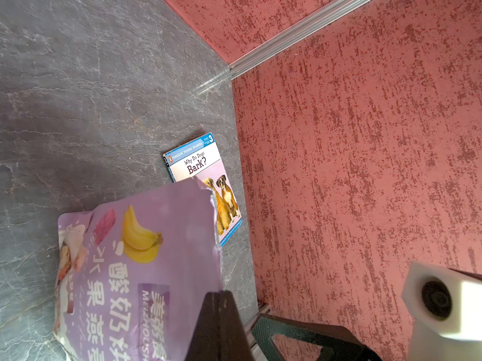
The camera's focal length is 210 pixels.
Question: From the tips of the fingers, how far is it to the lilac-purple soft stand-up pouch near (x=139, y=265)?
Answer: The lilac-purple soft stand-up pouch near (x=139, y=265) is located 0.053 meters from the end effector's fingertips.

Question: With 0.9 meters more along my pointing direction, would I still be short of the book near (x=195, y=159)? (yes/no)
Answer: No.

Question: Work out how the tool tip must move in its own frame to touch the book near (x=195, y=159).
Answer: In the gripper's frame, the offset from the fingertips to the book near (x=195, y=159) is 0.049 meters to the left, 0.069 meters down and 0.352 meters forward.

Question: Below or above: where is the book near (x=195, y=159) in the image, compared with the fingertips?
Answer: The book near (x=195, y=159) appears above the fingertips in the image.

